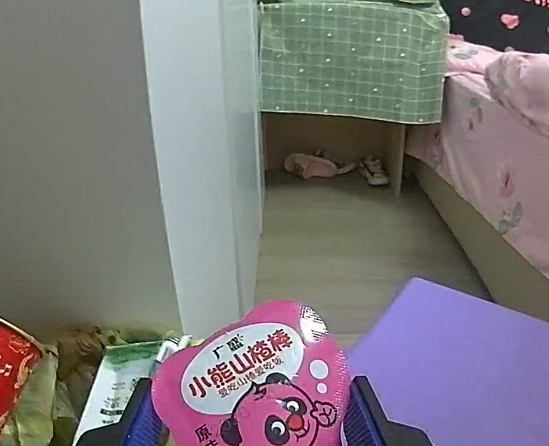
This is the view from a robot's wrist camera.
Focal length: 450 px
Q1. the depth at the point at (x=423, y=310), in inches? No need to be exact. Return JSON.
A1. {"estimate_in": 17}

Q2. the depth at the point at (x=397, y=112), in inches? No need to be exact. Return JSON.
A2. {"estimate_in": 65}

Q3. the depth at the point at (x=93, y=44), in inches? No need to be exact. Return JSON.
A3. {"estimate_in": 11}

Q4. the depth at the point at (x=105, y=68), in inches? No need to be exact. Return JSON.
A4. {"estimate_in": 12}

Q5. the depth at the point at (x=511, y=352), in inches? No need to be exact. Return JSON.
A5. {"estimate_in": 14}

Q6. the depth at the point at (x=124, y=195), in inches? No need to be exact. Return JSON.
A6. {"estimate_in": 13}

